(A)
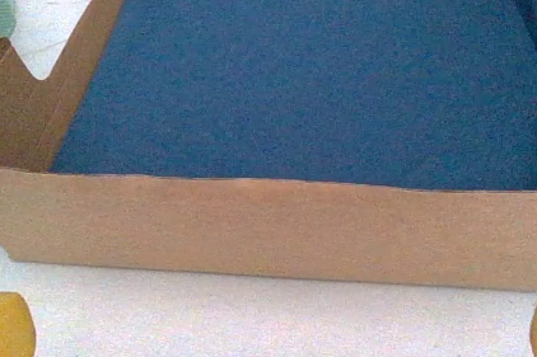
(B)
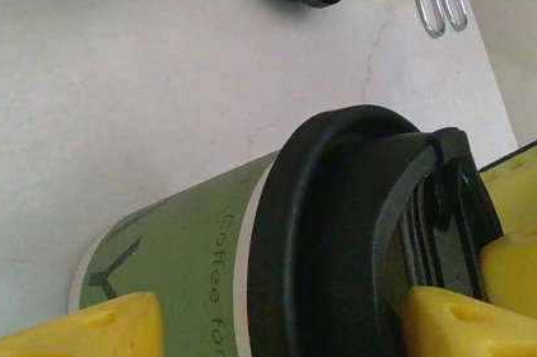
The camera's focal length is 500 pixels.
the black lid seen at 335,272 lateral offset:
right by 10 mm
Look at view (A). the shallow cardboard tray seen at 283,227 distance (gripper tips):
42 mm
